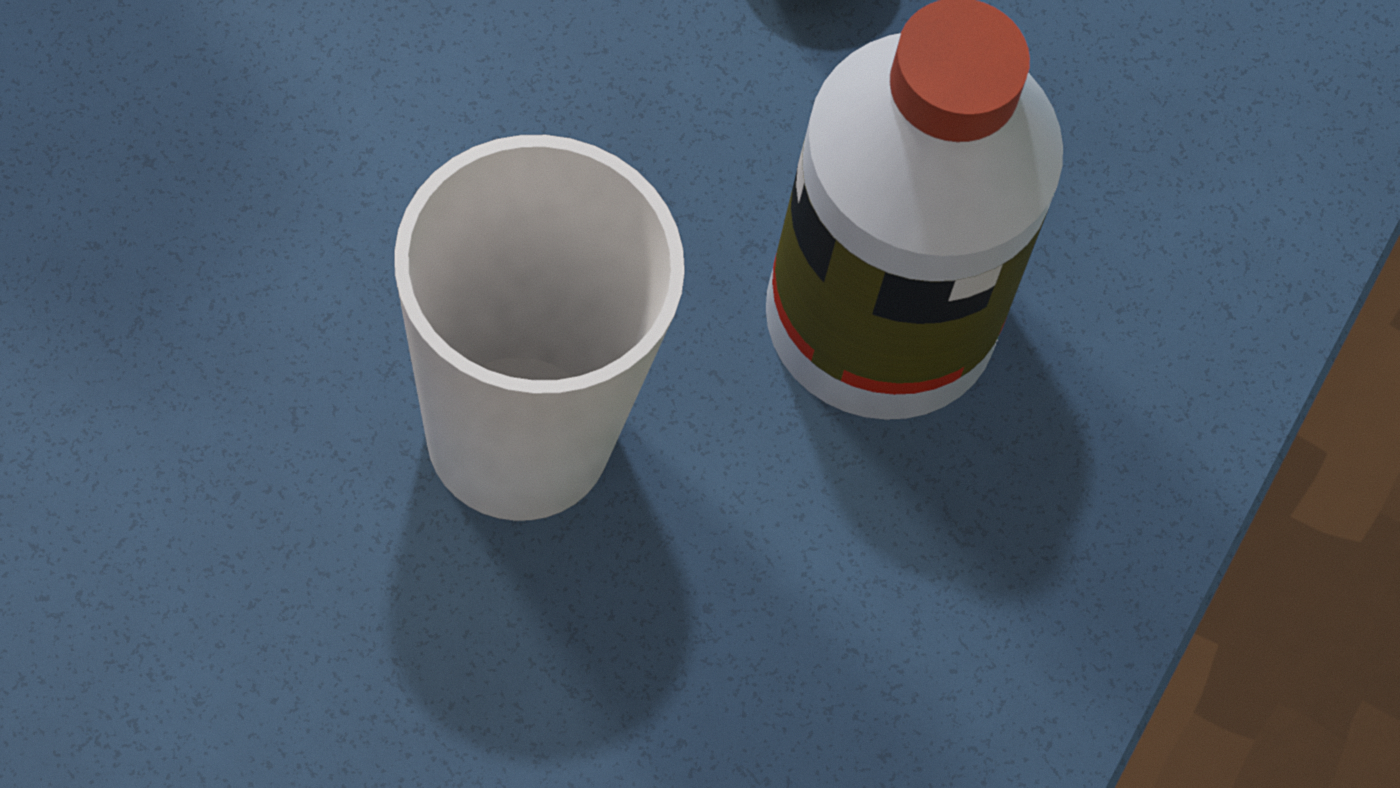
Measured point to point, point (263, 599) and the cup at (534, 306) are 10 cm apart.
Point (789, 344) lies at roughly 91 cm from the camera.
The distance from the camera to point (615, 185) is 84 cm.
